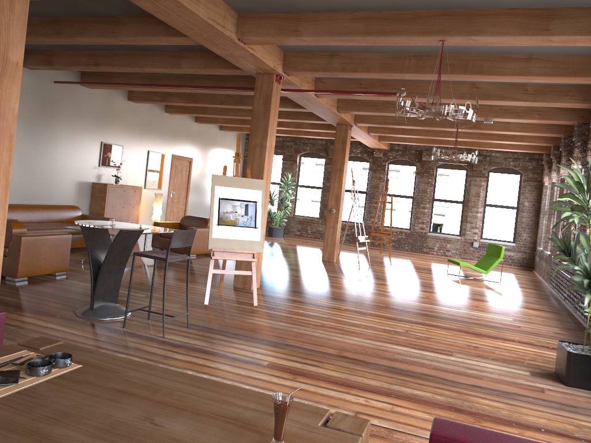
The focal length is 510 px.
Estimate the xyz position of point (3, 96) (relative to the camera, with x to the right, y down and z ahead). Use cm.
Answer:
(-185, -64, 324)

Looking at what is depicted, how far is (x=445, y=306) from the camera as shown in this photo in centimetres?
766

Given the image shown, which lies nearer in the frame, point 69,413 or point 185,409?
point 69,413

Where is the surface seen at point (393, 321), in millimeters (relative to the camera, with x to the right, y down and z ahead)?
(1207, 1519, 6306)

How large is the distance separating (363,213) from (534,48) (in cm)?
1062

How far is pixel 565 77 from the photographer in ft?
19.6

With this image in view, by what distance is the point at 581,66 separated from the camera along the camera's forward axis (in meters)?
5.92

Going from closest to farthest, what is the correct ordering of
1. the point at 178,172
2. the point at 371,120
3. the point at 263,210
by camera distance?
the point at 263,210, the point at 371,120, the point at 178,172

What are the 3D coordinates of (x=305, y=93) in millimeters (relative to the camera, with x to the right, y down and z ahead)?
(155, -1711, 8348)

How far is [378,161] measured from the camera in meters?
15.8

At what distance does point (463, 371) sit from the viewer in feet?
15.1

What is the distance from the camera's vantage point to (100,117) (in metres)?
10.9

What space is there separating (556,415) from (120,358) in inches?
126

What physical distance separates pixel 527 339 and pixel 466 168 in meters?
9.78

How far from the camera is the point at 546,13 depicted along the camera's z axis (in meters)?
4.72

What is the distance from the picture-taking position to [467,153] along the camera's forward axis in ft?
29.1

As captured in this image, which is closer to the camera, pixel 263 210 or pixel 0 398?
pixel 0 398

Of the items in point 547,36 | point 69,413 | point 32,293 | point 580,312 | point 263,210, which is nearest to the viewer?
point 69,413

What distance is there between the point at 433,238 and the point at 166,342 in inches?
475

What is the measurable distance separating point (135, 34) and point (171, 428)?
17.9 ft

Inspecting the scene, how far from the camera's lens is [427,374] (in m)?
4.42

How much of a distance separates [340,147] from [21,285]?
7.15 meters
